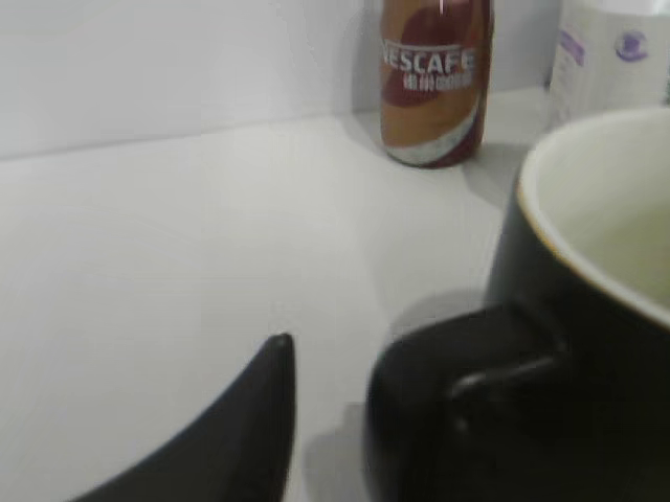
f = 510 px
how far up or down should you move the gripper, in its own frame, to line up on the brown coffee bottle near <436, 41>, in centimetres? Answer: 7.3 cm up
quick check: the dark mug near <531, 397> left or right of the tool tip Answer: right
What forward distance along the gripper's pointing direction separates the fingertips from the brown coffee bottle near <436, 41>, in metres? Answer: roughly 0.158 m
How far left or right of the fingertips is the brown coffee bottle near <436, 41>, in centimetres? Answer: 4.3 cm right
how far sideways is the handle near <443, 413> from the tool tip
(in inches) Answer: 0.6 in right
